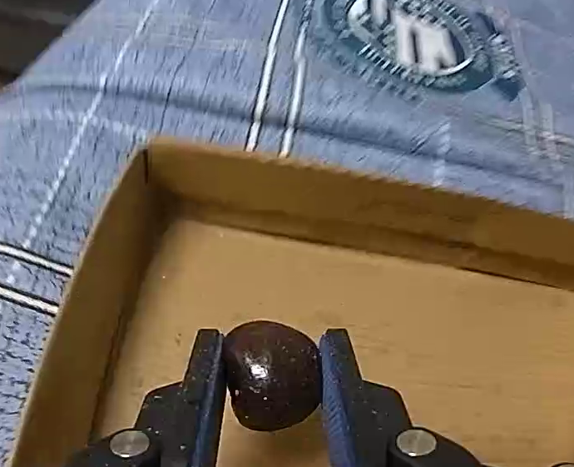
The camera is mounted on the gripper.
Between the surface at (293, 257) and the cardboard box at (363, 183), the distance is 3.8 cm.
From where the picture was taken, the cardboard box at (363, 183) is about 17.9 cm away.
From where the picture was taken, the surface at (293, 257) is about 19.0 cm away.
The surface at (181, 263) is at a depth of 18.0 cm.
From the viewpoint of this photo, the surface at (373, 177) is 17.9 cm away.
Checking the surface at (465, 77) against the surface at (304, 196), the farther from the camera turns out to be the surface at (465, 77).
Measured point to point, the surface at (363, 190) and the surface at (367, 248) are 2.7 cm apart.
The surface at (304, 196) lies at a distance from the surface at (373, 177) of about 2.6 cm.
